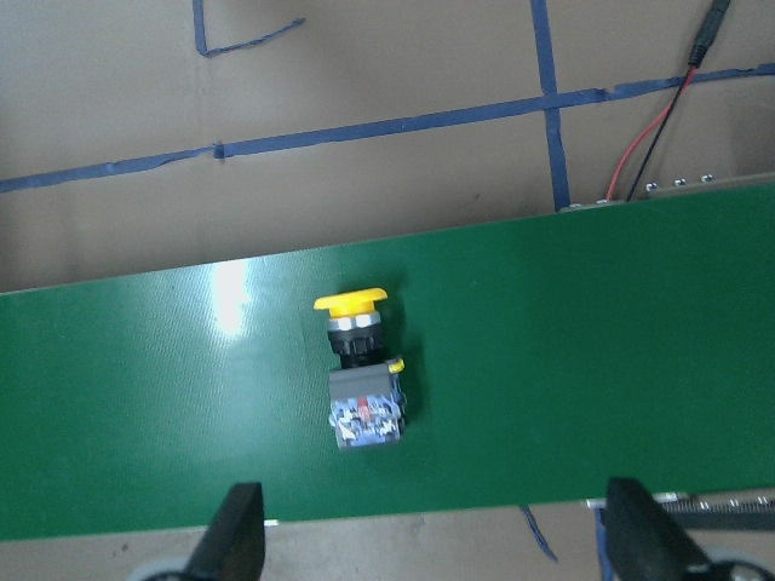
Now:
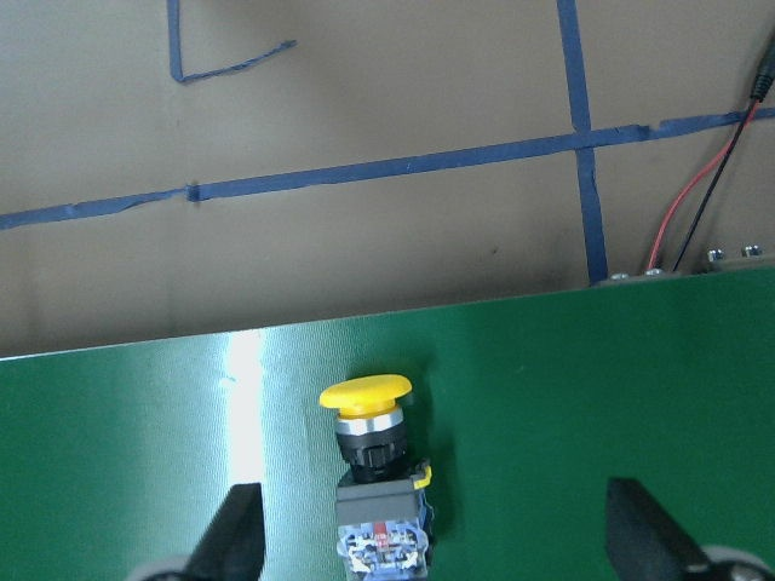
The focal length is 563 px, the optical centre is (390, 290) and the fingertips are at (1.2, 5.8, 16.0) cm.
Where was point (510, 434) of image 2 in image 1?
[469, 335]
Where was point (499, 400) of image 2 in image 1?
[460, 308]
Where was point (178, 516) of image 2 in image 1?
[197, 408]
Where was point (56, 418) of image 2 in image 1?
[95, 333]
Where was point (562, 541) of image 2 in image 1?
[510, 417]
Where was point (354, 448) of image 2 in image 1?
[342, 340]
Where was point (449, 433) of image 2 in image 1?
[418, 336]
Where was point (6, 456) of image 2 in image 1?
[53, 364]
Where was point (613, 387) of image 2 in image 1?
[559, 295]
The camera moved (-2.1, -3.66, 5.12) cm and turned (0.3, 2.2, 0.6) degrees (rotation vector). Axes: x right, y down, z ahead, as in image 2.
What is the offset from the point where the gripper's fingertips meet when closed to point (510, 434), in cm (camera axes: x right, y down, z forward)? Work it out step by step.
In image 1: (469, 335)
Lens distortion: small
Corrected for the turn = (469, 335) rotated by (-0.3, -2.2, -0.6) degrees = (448, 337)
Parallax in y = 337 - 434 = -97 px
Pixels from centre = 337 - 290 = 47 px
Depth = (focal length · move down - pixels from centre · move ahead) / parallax = (563 · (-3.66) - 47 · 5.12) / (-97) = (-2060.58 - 240.64) / (-97) = -2301.22 / (-97) = 23.7 cm
Right of the camera = (x - centre x) · depth / focal length = (510 - 390) · 23.7 / 563 = 5.1 cm
Down from the camera = (y - centre y) · depth / focal length = (434 - 290) · 23.7 / 563 = 6.1 cm
From the fingertips = (right, down, depth) - fingertips = (5.1, 6.1, 23.7) - (1.2, 5.8, 16.0) = (3.9, 0.3, 7.7) cm
Between the fingers? no
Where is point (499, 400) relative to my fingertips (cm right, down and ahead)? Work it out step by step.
In image 1: (460, 308)
Lens distortion: small
Corrected for the turn = (460, 308) rotated by (-0.3, -2.2, -0.6) degrees = (438, 310)
Parallax in y = 310 - 400 = -90 px
Pixels from centre = 310 - 290 = 20 px
Depth = (focal length · move down - pixels from centre · move ahead) / parallax = (563 · (-3.66) - 20 · 5.12) / (-90) = (-2060.58 - 102.4) / (-90) = -2162.98 / (-90) = 24.0 cm
Right of the camera = (x - centre x) · depth / focal length = (499 - 390) · 24.0 / 563 = 4.6 cm
Down from the camera = (y - centre y) · depth / focal length = (400 - 290) · 24.0 / 563 = 4.7 cm
From the fingertips = (right, down, depth) - fingertips = (4.6, 4.7, 24.0) - (1.2, 5.8, 16.0) = (3.4, -1.1, 8.0) cm
Between the fingers? no
